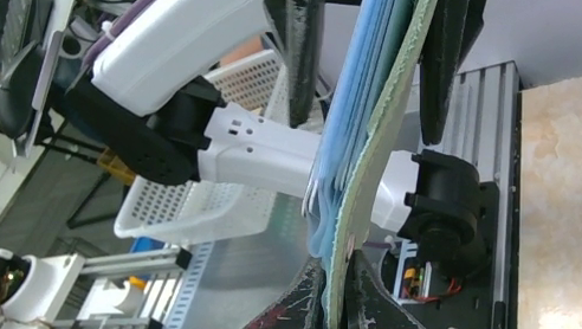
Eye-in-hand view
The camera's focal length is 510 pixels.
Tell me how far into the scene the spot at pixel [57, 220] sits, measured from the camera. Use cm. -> 337.4 centimetres.
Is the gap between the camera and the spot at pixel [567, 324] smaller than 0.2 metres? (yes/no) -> No.
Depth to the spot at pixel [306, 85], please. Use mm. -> 141 millimetres.
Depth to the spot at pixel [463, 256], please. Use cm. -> 49.3 centimetres.
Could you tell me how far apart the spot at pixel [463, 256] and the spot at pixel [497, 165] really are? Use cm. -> 16.5 centimetres.
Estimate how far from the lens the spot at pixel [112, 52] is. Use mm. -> 395 millimetres.
